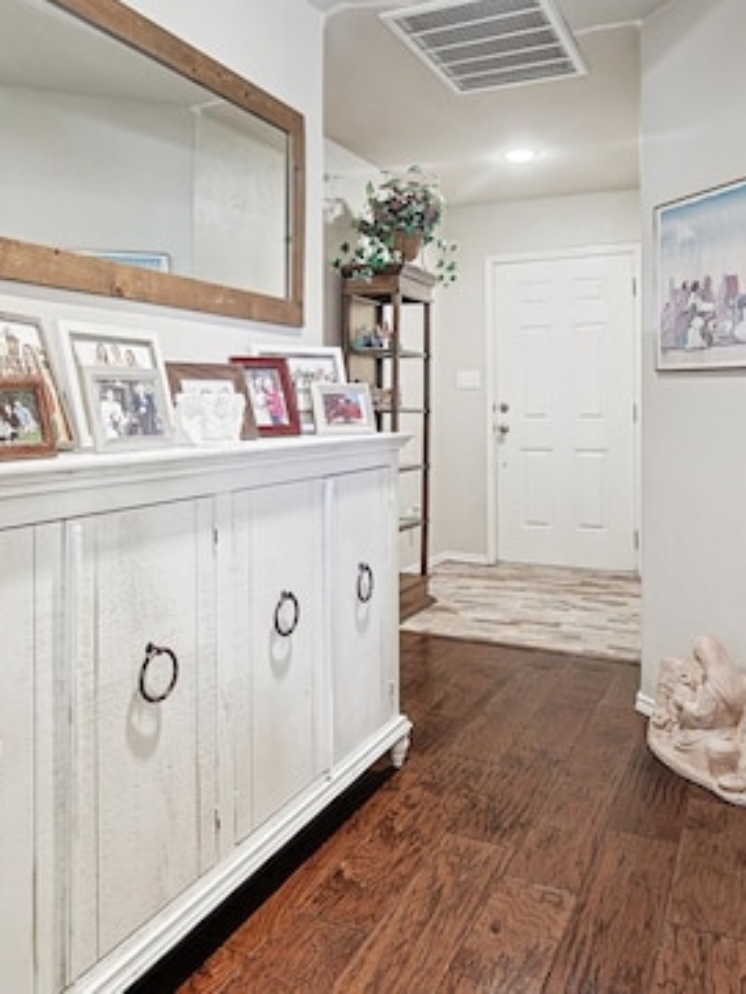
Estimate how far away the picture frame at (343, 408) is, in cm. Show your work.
Edge pixels: (312, 408), (374, 408)
True size ≈ 18.5 cm
Size in the image = 374 - 312 = 62 px
Focal length ≈ 820 px
Depth = focal length × true size / size in the image = 820 × 18.5 / 62 = 244.7 cm
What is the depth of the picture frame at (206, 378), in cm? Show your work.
Edge pixels: (165, 366), (255, 417)
True size ≈ 25.1 cm
Size in the image = √((255 - 165)² + (417 - 366)²) = 103 px
Depth = focal length × true size / size in the image = 820 × 25.1 / 103 = 199.8 cm
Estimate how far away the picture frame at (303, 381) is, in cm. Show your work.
Edge pixels: (252, 352), (341, 352)
True size ≈ 27.1 cm
Size in the image = 341 - 252 = 89 px
Depth = focal length × true size / size in the image = 820 × 27.1 / 89 = 249.7 cm
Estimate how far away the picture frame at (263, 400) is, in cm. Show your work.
Edge pixels: (256, 355), (288, 436)
True size ≈ 23.7 cm
Size in the image = √((288 - 256)² + (436 - 355)²) = 87 px
Depth = focal length × true size / size in the image = 820 × 23.7 / 87 = 223.4 cm
